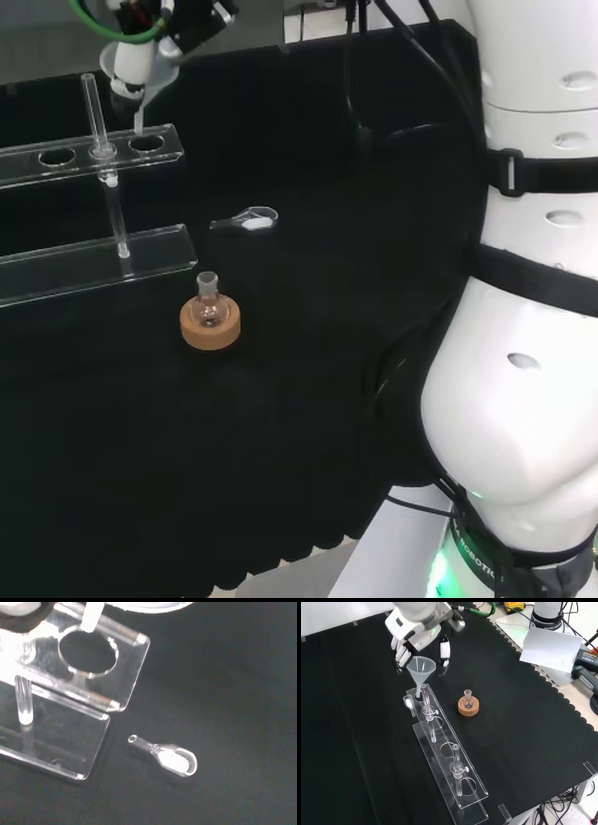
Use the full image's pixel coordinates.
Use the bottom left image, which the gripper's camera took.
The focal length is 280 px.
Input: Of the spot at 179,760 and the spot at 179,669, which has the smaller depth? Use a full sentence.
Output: Out of the spot at 179,760 and the spot at 179,669, closest to the camera is the spot at 179,760.
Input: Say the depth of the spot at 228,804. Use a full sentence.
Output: Looking through the camera, the spot at 228,804 is about 419 mm away.
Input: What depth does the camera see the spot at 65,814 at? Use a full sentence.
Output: In this image, the depth of the spot at 65,814 is roughly 341 mm.
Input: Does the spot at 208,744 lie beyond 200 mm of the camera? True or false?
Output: true
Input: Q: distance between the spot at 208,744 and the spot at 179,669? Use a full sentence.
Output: The spot at 208,744 and the spot at 179,669 sit about 141 mm from each other.
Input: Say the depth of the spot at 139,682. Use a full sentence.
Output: The camera is separated from the spot at 139,682 by 455 mm.
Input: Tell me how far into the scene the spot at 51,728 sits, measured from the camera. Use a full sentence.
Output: In camera coordinates, the spot at 51,728 has a depth of 376 mm.
